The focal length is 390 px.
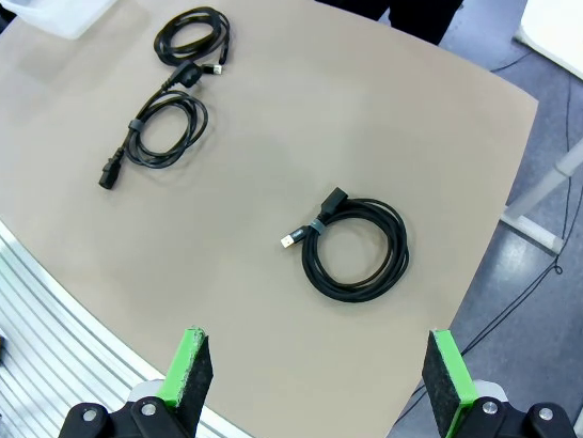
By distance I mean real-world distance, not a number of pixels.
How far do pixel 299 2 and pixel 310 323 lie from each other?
52.0 cm

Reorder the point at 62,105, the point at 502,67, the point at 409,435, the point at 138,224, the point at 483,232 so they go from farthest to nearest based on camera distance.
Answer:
the point at 502,67 > the point at 409,435 > the point at 62,105 > the point at 138,224 > the point at 483,232

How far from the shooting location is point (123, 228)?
0.50 metres

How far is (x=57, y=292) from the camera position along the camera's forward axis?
638 millimetres

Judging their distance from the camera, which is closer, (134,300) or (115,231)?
(134,300)

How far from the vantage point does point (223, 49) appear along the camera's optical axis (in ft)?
1.85

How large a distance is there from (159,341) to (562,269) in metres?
1.42

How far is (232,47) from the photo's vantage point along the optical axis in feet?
1.90

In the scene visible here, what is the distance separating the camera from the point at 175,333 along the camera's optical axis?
0.45 meters

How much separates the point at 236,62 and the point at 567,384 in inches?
58.29

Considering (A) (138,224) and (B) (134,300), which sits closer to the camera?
(B) (134,300)

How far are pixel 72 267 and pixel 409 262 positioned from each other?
18.10 inches

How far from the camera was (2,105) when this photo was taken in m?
0.64

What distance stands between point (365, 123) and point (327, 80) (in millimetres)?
91

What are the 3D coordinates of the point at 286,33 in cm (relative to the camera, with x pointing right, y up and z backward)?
(-1.0, 29.8, -57.4)

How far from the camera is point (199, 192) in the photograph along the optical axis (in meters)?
0.50

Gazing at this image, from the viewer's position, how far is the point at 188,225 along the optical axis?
48.8cm

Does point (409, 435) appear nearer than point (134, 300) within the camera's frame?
No

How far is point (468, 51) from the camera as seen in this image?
1.58 m

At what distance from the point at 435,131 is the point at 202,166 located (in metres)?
0.32

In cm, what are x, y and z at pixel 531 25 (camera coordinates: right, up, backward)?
(43.6, 36.6, -55.3)

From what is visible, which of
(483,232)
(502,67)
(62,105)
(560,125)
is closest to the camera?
(483,232)

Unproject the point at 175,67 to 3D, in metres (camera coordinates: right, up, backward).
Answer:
(-0.189, 0.247, -0.579)
